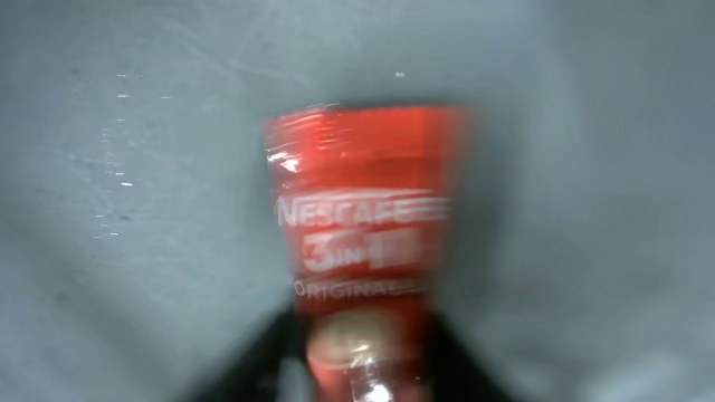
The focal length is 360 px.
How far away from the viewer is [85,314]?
0.096 meters

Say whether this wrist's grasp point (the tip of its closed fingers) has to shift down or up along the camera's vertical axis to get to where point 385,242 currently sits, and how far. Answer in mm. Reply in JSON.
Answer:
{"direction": "up", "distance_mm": 26}

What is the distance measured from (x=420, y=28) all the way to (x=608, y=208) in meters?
0.065

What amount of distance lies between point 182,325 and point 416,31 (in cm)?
9.5

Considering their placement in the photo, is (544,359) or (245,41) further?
(544,359)

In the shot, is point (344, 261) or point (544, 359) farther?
point (544, 359)

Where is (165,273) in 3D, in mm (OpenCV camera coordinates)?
(-50, 18, 93)

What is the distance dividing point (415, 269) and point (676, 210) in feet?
0.239

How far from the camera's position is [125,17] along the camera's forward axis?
7.7 centimetres

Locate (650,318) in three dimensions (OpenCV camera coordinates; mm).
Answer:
(82, 33, 100)

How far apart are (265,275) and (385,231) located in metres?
0.039

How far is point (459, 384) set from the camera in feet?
0.198

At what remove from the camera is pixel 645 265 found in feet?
0.314

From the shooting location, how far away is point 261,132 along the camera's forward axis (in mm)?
84

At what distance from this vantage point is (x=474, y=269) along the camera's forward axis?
0.312ft

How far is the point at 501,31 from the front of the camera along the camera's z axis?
3.12 inches

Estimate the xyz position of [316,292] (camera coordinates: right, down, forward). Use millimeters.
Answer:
(-9, 18, 74)

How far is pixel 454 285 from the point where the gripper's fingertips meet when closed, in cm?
2.9

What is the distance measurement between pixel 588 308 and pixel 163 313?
0.379 ft

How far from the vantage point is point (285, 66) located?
80mm

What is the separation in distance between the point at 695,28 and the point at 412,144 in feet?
0.233

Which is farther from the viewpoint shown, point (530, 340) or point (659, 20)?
point (530, 340)

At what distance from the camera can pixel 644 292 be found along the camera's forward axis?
9.8cm

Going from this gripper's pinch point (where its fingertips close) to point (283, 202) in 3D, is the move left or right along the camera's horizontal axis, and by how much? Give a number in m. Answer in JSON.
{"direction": "left", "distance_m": 0.017}

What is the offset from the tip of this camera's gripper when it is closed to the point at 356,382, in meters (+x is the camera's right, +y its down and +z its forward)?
(0.001, 0.003, -0.021)
